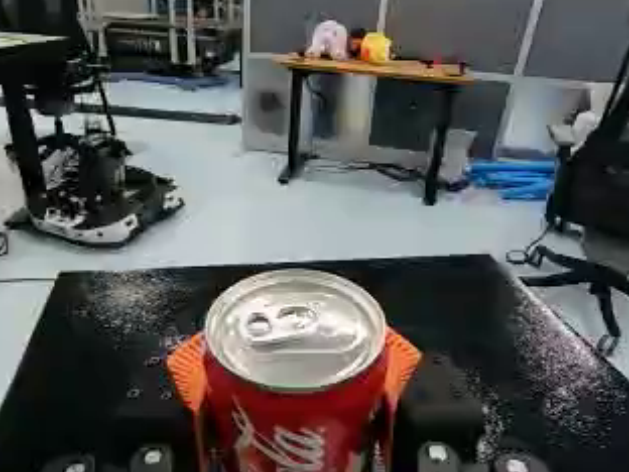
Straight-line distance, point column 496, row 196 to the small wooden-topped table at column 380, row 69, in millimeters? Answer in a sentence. The segment joining point column 496, row 196 and the small wooden-topped table at column 380, row 69 has a length of 1109 millimeters.
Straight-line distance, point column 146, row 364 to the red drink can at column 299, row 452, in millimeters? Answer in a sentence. The segment joining point column 146, row 364 and the red drink can at column 299, row 452 has a length of 260 millimeters.
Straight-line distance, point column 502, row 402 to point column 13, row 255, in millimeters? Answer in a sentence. The segment joining point column 502, row 402 and point column 13, row 255 has a length of 2143 millimeters.
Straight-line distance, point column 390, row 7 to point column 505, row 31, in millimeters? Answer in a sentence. The segment joining point column 390, row 7 and point column 505, row 31 has a length of 666 millimeters.
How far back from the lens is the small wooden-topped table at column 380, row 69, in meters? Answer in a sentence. In camera coordinates, the small wooden-topped table at column 380, row 69 has a depth of 2.489 meters.
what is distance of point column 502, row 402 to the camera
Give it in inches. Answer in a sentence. The distance from the camera to point column 502, row 402 is 14.0 inches.
